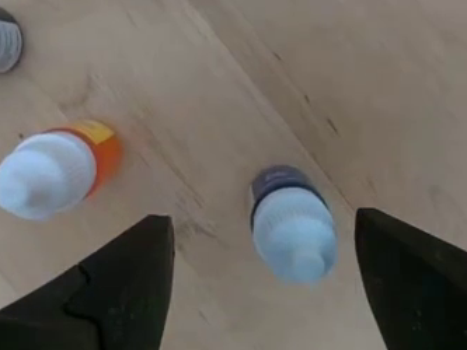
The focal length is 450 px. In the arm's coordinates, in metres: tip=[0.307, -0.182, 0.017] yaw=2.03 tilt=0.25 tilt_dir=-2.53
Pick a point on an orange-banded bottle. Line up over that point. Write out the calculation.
Orange-banded bottle: pixel (52, 168)
Going straight down, the gripper lands at: (265, 225)
Gap right in the image ≈ -0.042 m
Gap up in the image ≈ 0.016 m
Image right, in the arm's axes = (cos(yaw), sin(yaw)) = (cos(2.03), sin(2.03)) = (-0.443, 0.896)
Image up, in the arm's axes = (-sin(yaw), cos(yaw)) = (-0.896, -0.443)
Move = gap right · image right + gap up · image up = -0.042 · (-0.443, 0.896) + 0.016 · (-0.896, -0.443) = (0.004, -0.045) m
Goal = tip + move = (0.307, -0.182) + (0.004, -0.045) = (0.311, -0.227) m
Distance to move = √(0.004² + (-0.045)²) = 0.045 m
Lined up before moving (within 0.02 m)? 0.045 ≥ 0.02, so no
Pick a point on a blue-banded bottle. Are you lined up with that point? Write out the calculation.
Blue-banded bottle: pixel (293, 226)
Going straight down, the gripper lands at: (265, 225)
Gap right in the image ≈ 0.004 m
Gap up in the image ≈ 0.006 m
Image right, in the arm's axes = (cos(yaw), sin(yaw)) = (cos(2.03), sin(2.03)) = (-0.443, 0.896)
Image up, in the arm's axes = (-sin(yaw), cos(yaw)) = (-0.896, -0.443)
Move = gap right · image right + gap up · image up = 0.004 · (-0.443, 0.896) + 0.006 · (-0.896, -0.443) = (-0.007, 0.001) m
Goal = tip + move = (0.307, -0.182) + (-0.007, 0.001) = (0.300, -0.181) m
Distance to move = √((-0.007)² + 0.001²) = 0.007 m
Lined up (within 0.02 m)? 0.007 < 0.02, so yes
